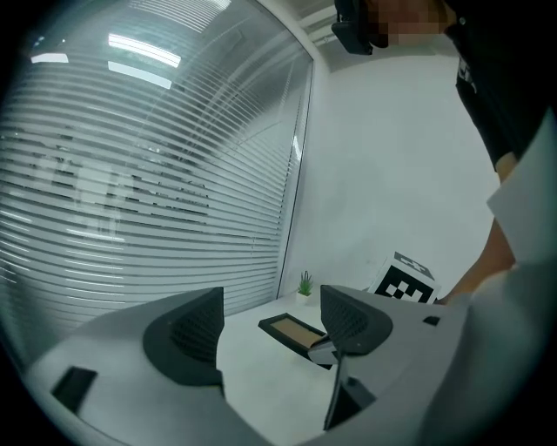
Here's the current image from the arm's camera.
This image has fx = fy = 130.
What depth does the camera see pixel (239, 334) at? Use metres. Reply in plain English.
Seen from the camera, pixel (239, 334) lies at a depth of 0.294 m.
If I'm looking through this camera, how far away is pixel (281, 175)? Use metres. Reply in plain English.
Pixel (281, 175) is at a depth of 0.555 m.
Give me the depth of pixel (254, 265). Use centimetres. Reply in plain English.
The distance from the camera to pixel (254, 265) is 47.4 cm.
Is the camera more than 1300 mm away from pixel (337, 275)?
no
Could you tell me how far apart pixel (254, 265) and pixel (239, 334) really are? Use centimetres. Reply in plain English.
Going straight from pixel (254, 265) to pixel (239, 334) covers 23.6 cm.
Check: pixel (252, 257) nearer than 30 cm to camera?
no
